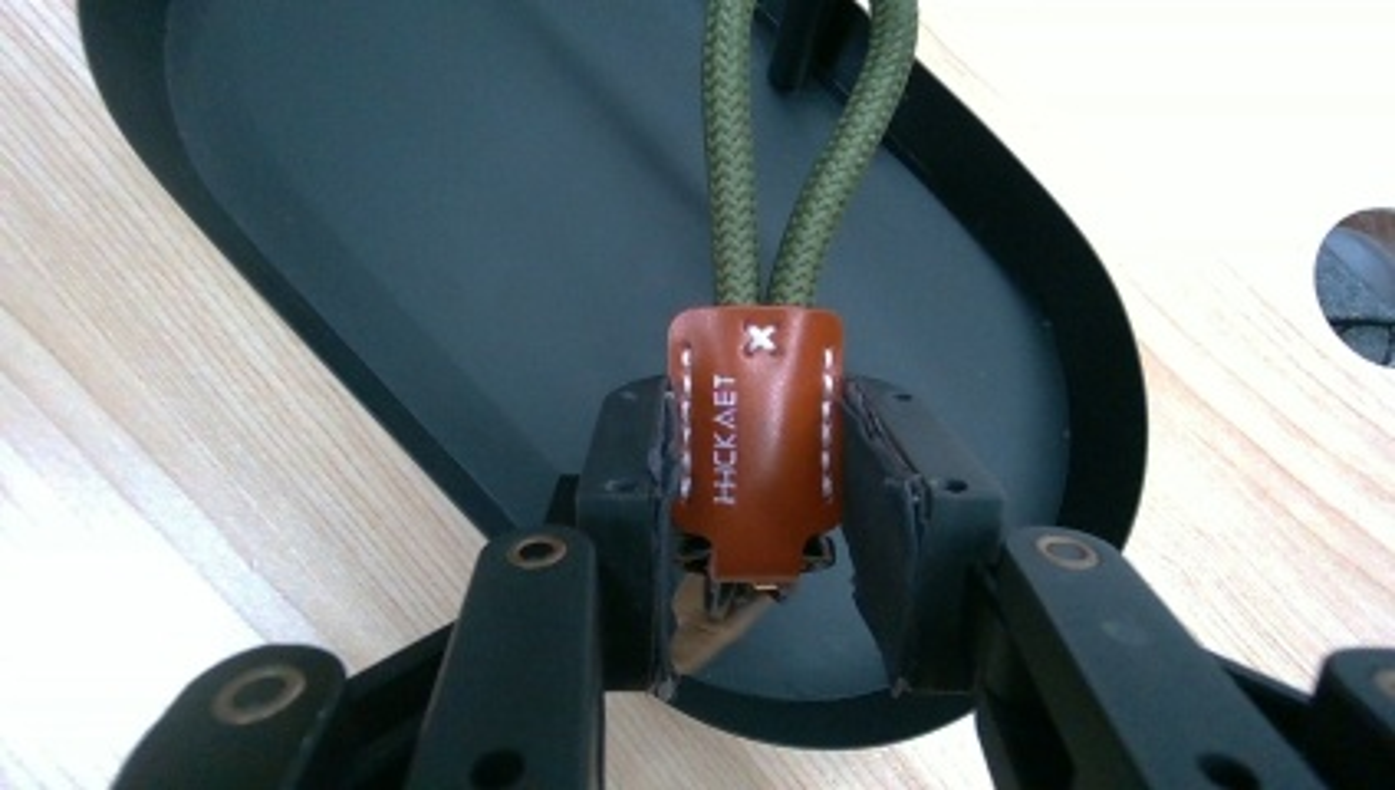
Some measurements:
Width of the tan leather charm seen at [751, 353] please. Use cm. Round it.
Answer:
around 2 cm
Compute the real length of the tan leather charm seen at [751, 353]. Use cm. Round it.
Answer:
around 3 cm
What depth does the camera see the dark oval tray seen at [429, 156] at, in cm? Round it.
Answer:
around 20 cm
